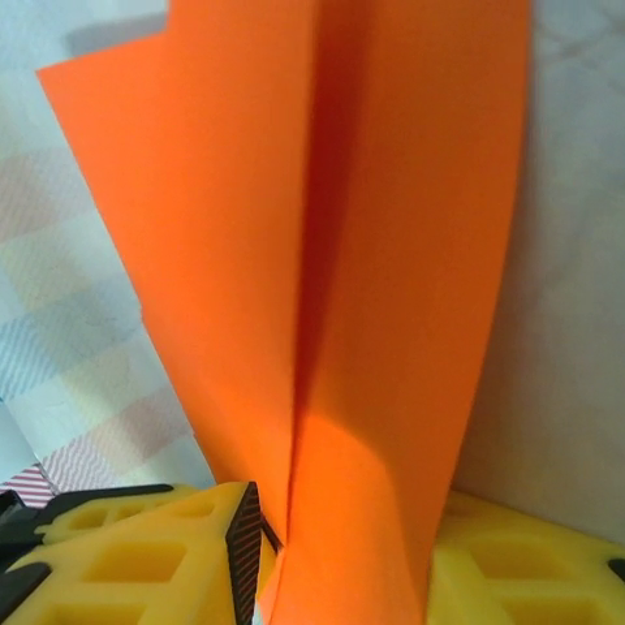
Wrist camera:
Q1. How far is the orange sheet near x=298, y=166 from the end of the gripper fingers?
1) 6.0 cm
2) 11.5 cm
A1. 1

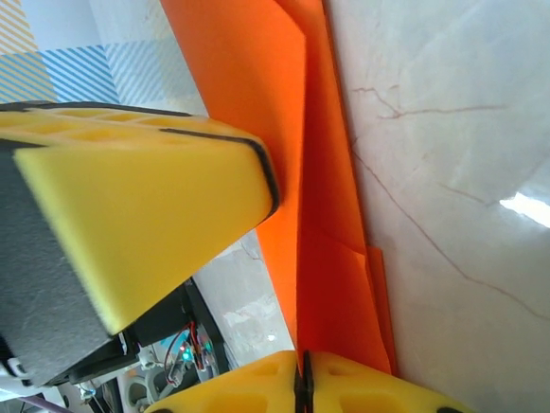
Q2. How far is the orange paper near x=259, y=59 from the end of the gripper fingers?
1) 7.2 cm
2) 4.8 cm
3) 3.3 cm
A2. 1

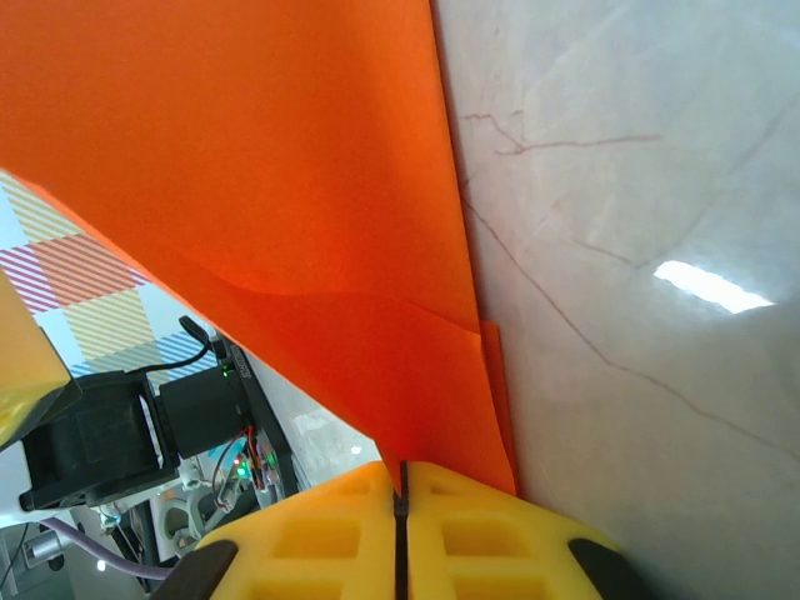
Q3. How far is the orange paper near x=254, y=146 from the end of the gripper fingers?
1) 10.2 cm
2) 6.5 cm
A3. 2

